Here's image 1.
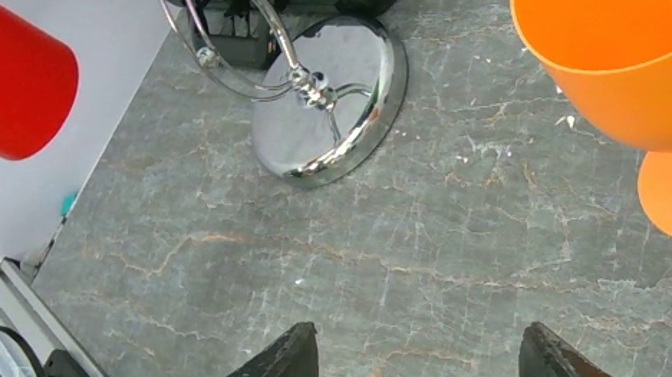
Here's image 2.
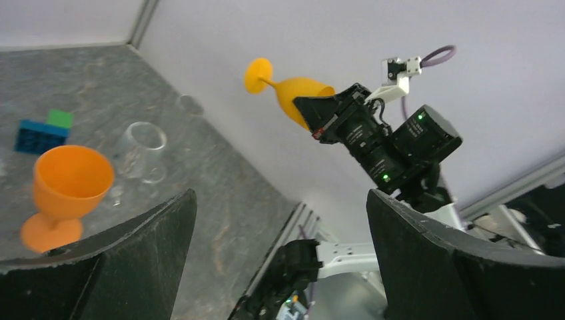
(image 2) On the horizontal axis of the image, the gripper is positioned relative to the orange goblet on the right.
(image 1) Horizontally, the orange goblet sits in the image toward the right.
